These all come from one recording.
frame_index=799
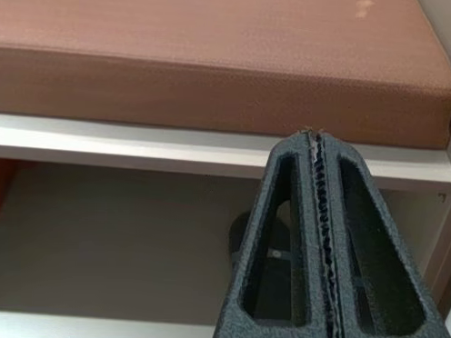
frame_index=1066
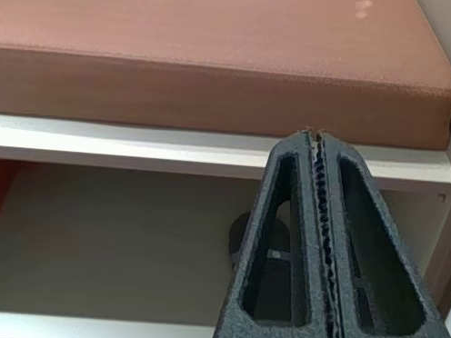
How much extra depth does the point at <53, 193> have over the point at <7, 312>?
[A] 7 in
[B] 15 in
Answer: A
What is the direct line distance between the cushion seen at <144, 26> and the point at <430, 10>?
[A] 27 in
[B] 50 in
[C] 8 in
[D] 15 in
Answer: D
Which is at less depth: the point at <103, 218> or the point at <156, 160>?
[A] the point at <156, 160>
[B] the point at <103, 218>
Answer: A
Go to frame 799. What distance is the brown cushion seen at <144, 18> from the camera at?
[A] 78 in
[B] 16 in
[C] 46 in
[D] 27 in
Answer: D
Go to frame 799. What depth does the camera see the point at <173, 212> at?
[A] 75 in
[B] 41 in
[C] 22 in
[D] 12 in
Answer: B
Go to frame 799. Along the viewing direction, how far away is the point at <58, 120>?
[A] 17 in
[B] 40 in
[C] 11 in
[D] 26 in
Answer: D
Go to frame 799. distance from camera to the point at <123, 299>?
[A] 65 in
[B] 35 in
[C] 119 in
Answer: B
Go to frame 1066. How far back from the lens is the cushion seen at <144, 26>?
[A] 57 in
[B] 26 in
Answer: B
